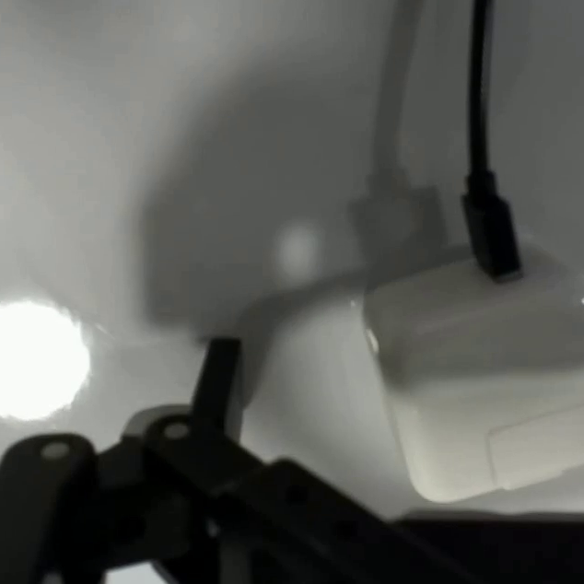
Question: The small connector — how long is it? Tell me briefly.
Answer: In real life, the small connector is about 2.2 cm long.

